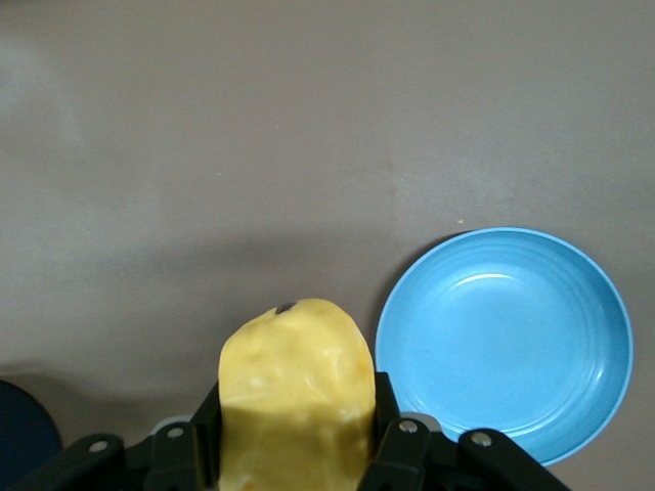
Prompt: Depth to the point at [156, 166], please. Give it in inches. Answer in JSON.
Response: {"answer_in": 14}

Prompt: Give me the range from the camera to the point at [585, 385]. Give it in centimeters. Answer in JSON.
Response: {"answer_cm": 32}

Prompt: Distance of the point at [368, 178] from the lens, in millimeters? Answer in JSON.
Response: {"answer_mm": 333}

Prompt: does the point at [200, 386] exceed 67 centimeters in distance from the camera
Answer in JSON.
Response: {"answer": false}

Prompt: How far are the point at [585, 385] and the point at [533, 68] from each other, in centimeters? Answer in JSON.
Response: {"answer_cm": 26}

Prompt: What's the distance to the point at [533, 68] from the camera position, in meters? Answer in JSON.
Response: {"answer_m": 0.32}

